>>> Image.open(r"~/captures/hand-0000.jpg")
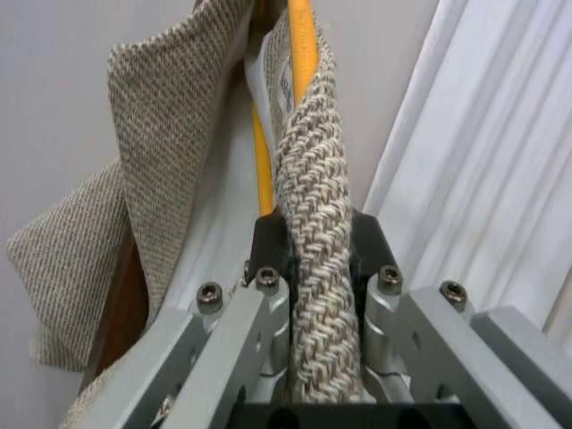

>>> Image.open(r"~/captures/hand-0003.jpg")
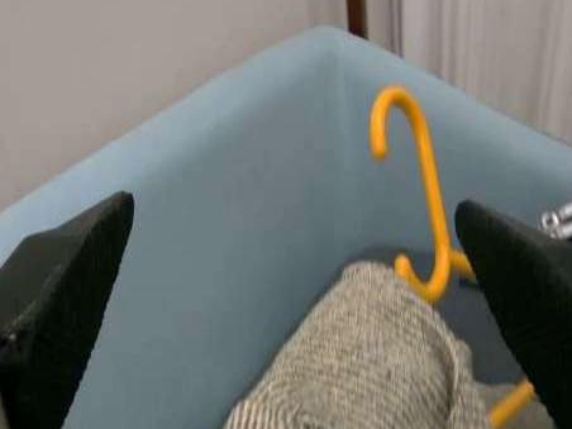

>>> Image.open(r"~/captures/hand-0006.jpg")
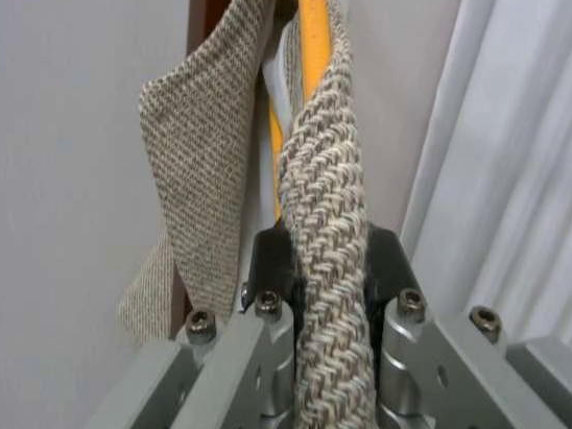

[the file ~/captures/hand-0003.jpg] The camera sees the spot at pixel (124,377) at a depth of 0.55 m.
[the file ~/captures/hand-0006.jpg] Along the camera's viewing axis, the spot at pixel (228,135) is 0.17 m out.
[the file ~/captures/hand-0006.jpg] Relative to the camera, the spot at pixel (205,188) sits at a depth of 0.17 m.
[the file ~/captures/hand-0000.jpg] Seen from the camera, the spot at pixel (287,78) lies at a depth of 0.14 m.
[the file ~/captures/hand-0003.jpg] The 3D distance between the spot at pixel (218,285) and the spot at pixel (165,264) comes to 0.10 m.
